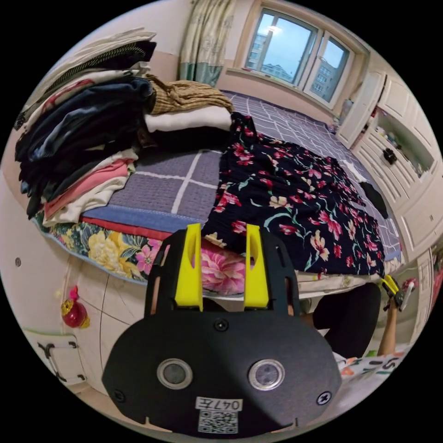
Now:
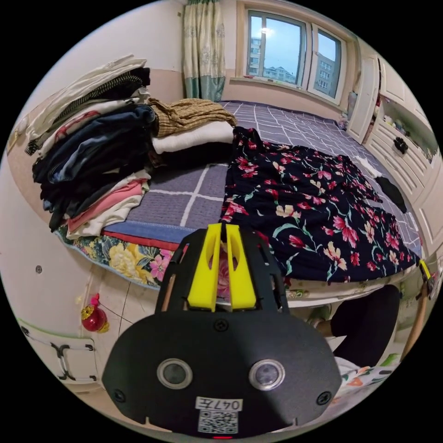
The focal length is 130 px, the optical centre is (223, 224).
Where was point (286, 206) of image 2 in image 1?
[280, 197]
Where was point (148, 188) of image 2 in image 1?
[134, 170]
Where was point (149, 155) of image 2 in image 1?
[138, 134]
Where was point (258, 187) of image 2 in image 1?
[253, 175]
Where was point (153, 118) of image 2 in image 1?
[151, 93]
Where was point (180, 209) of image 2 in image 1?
[171, 195]
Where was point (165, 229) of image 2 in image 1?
[154, 215]
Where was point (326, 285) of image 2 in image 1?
[316, 279]
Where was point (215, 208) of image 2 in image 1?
[210, 195]
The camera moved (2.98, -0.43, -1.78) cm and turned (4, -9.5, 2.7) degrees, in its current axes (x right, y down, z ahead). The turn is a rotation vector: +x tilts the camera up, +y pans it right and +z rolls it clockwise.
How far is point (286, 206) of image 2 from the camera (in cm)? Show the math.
Match in image 1: (280, 197)
Lens distortion: too large to triangulate
Depth by eye ≈ 28.2 cm
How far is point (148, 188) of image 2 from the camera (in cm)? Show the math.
Match in image 1: (134, 170)
Lens distortion: too large to triangulate
Depth by eye ≈ 30.4 cm
